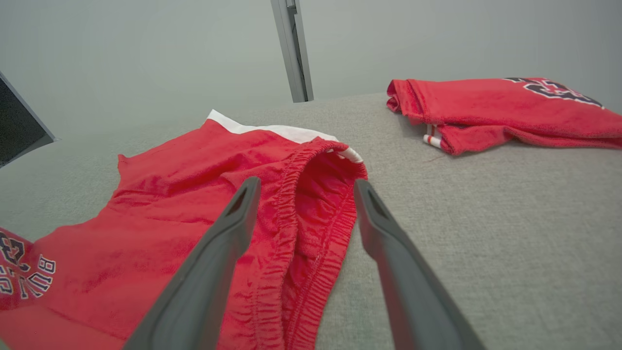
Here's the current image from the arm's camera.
Q1. Is the distance from the camera to the surface at <493, 185> greater than the distance to the surface at <302, 93>? (yes/no)
A1. no

Q2. need distance the folded garment located at <495, 110> to the spot located at <315, 209>
Measure in centimetres. A rough figure will do.
A2. The straight-line distance between the folded garment located at <495, 110> and the spot located at <315, 209> is 21cm.

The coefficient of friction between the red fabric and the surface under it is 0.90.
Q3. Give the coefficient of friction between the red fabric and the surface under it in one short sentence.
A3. The coefficient of friction is 0.90.

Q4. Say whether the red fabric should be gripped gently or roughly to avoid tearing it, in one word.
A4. Gently

Q5. Depth of the folded garment located at <495, 110> from the viewer? Measure in centimetres. A rough figure will do.
A5. From the lens, the folded garment located at <495, 110> is about 23cm away.

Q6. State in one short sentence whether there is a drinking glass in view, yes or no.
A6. No, there is no drinking glass in view.

Q7. Compute the depth of the spot located at <315, 209> in camera coordinates. Measure in centimetres. A rough figure will do.
A7. The z-distance from the camera to the spot located at <315, 209> is 18cm.

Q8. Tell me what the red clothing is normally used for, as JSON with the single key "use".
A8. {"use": "being worn on the body"}

